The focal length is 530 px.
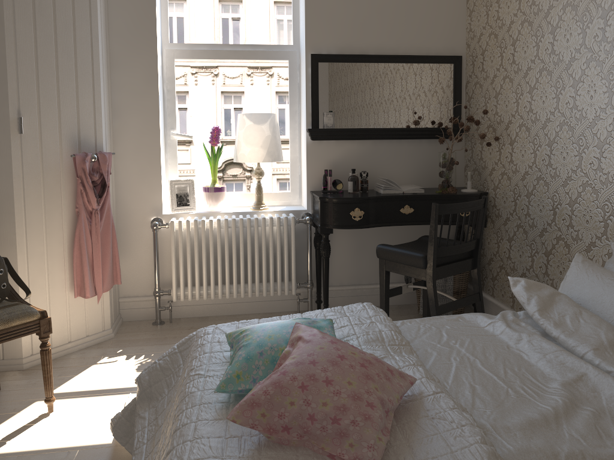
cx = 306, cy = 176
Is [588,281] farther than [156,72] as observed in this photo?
No

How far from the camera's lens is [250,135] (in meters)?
3.44

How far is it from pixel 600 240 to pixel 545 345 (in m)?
0.92

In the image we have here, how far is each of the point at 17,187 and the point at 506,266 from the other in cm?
277

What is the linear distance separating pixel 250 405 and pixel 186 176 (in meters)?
2.63

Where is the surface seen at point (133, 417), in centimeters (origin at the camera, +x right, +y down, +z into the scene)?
(-63, 87, 191)

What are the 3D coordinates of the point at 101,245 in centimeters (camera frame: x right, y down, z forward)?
(-120, 40, 307)

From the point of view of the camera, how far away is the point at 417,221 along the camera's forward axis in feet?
10.9

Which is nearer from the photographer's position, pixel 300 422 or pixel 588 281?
pixel 300 422

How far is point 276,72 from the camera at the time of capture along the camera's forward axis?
3.73m

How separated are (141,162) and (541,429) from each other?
2.77 m

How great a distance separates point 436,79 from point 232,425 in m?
2.89

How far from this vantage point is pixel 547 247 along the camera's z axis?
9.11 feet

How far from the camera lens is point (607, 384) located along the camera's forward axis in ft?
4.67

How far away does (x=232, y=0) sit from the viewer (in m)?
3.68

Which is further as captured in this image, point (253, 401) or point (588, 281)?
point (588, 281)

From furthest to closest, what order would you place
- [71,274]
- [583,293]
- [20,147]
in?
[71,274] > [20,147] > [583,293]

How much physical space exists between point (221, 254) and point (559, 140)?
6.90ft

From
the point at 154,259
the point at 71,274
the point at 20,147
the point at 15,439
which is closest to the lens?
the point at 15,439

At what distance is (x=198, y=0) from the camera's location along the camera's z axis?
365 centimetres

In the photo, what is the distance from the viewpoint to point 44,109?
2.80 meters

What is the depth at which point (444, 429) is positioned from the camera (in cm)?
120

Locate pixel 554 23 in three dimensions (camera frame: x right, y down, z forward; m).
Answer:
(1.25, -0.78, 2.68)
